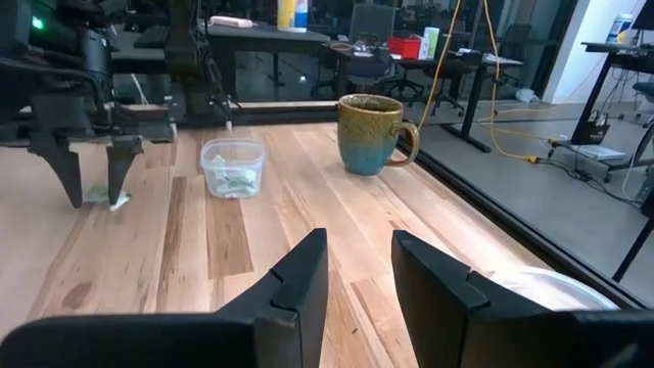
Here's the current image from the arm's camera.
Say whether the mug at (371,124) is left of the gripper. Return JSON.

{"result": false}

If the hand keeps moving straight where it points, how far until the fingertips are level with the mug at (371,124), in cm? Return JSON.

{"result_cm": 38.6}

